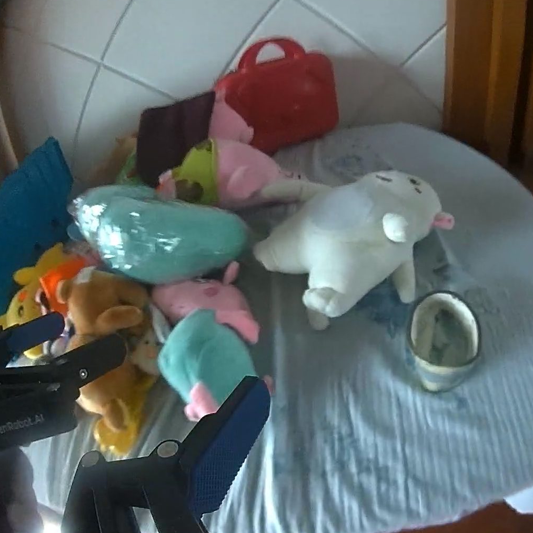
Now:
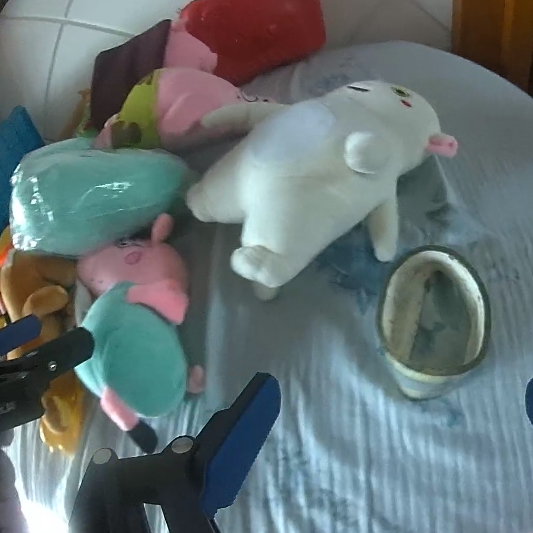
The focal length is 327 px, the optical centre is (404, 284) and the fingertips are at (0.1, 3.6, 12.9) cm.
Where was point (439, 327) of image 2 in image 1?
[445, 346]
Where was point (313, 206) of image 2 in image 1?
[364, 263]
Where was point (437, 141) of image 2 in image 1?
[440, 218]
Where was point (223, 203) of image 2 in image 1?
[288, 257]
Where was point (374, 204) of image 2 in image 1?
[398, 264]
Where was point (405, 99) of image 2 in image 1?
[417, 187]
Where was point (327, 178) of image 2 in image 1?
[372, 244]
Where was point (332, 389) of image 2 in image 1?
[374, 388]
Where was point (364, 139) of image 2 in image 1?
[402, 220]
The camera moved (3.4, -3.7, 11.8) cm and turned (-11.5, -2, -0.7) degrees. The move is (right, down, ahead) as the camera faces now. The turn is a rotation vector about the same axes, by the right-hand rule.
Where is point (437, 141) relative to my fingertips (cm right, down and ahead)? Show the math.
Match in image 1: (440, 218)
Lens distortion: too large to triangulate
Depth ≈ 28.8 cm
Right of the camera ≈ 3.1 cm
Down from the camera ≈ -13.5 cm
From the fingertips = (right, down, depth) - fingertips = (3.1, -13.5, 28.8) - (0.1, 3.6, 12.9) = (3.0, -17.1, 15.9) cm
Between the fingers? no
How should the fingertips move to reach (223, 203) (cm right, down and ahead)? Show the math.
Match in image 1: (288, 257)
Lens distortion: too large to triangulate
Depth ≈ 24.5 cm
Right of the camera ≈ -15.7 cm
Down from the camera ≈ -6.9 cm
From the fingertips = (right, down, depth) - fingertips = (-15.7, -6.9, 24.5) - (0.1, 3.6, 12.9) = (-15.8, -10.5, 11.6) cm
Between the fingers? no
